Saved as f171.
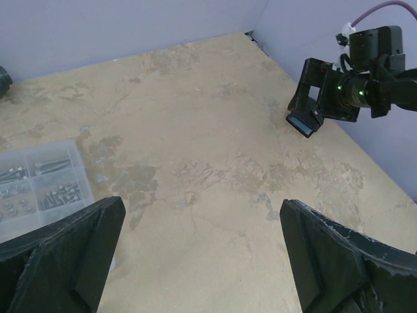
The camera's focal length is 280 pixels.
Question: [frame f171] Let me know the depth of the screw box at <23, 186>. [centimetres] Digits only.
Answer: 37

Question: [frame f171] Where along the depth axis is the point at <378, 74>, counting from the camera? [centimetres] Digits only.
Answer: 40

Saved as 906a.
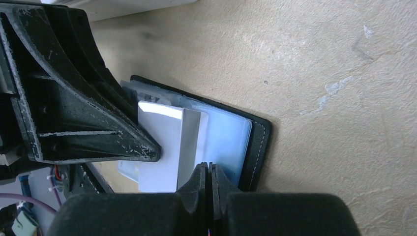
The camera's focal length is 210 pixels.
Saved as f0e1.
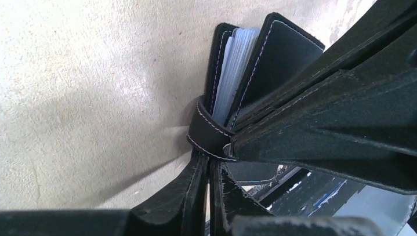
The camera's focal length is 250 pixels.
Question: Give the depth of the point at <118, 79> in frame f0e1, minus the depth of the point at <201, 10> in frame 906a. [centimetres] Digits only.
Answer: -3

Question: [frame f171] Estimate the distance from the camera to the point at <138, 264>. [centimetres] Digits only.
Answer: 40

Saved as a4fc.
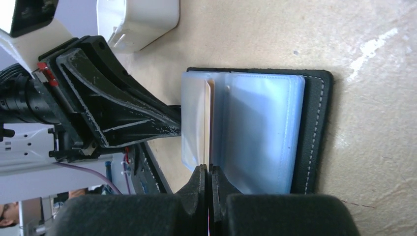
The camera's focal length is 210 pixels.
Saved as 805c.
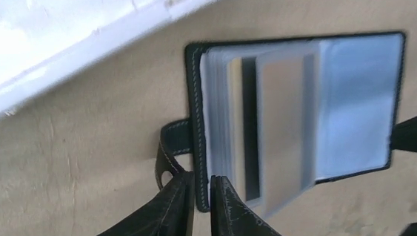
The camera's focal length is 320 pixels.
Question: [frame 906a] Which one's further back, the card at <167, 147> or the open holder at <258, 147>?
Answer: card

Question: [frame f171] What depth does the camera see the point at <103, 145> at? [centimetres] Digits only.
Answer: 48

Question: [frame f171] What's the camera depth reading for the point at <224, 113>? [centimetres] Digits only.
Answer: 62

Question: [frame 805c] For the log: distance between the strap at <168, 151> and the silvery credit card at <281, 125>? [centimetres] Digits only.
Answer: 7

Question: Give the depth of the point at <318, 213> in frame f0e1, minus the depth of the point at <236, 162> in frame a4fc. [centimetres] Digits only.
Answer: 16

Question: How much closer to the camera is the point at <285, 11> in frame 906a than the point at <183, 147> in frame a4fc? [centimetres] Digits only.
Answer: 10

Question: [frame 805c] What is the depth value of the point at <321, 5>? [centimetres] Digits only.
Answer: 20

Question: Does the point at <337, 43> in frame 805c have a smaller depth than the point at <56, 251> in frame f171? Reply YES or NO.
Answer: NO

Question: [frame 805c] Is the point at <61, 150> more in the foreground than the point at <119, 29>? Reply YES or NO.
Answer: NO

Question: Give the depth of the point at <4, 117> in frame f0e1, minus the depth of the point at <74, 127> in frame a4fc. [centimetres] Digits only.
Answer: -10

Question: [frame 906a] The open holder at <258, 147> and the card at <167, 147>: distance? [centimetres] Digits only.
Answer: 8

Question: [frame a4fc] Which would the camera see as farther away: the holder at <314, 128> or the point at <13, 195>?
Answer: point at <13, 195>

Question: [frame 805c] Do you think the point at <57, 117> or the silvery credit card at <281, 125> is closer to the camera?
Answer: point at <57, 117>

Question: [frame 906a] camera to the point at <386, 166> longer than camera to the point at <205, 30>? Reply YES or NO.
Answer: NO

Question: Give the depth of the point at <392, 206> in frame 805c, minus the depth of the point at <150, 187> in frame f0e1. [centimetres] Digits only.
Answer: 11

